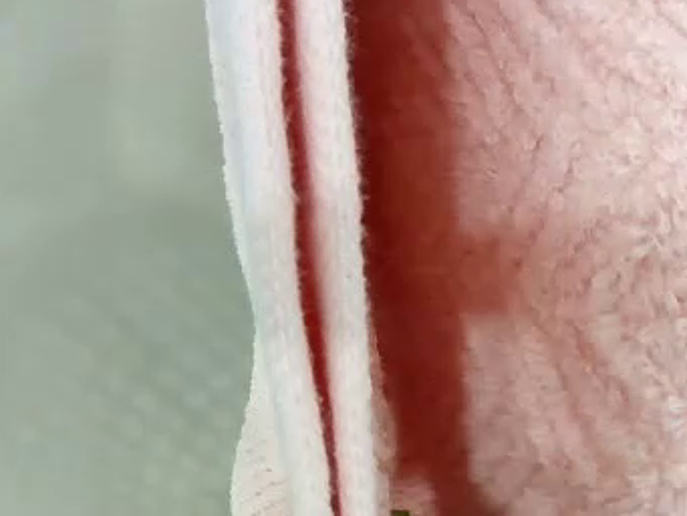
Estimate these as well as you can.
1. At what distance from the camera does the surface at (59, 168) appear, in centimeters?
That's 44.2 centimeters.
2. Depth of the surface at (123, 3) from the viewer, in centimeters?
Looks like 43.5 centimeters.
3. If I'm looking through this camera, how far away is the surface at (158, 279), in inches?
It's roughly 18.2 inches from the lens.
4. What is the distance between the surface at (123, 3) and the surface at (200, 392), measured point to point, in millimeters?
Just about 261 millimeters.
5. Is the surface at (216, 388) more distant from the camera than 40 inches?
no
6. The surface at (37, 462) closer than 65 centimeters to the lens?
yes
